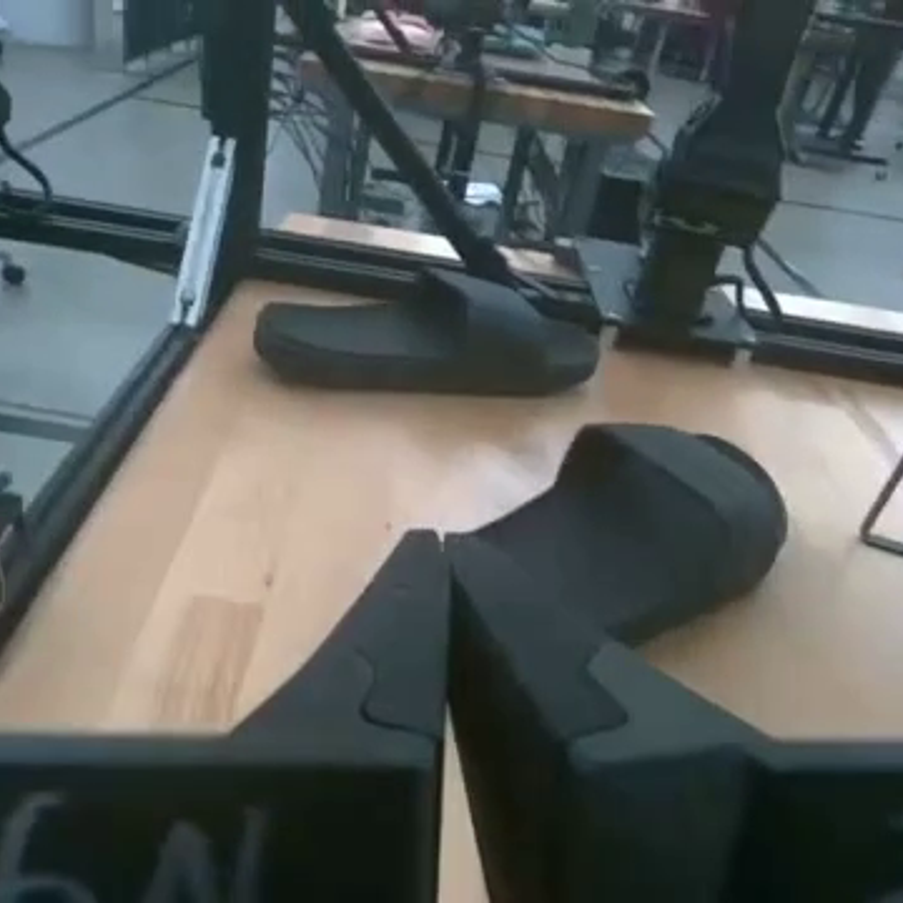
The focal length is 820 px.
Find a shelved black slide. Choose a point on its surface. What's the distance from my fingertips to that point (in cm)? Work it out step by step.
Where the fingertips would meet: pixel (430, 587), depth ≈ 10.9 cm
Shelved black slide: pixel (462, 339), depth ≈ 52.3 cm
Ahead = object depth − fingertip depth = 52.3 − 10.9 = 41.4 cm
Right of the fingertips ≈ 6.1 cm
Down from the fingertips ≈ -8.8 cm
Distance = √(ahead² + right² + down²) = √(41.4² + 6.1² + (-8.8)²) = 42.8 cm
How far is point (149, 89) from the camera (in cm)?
467.0
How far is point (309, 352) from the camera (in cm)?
50.9
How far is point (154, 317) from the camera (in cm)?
244.2
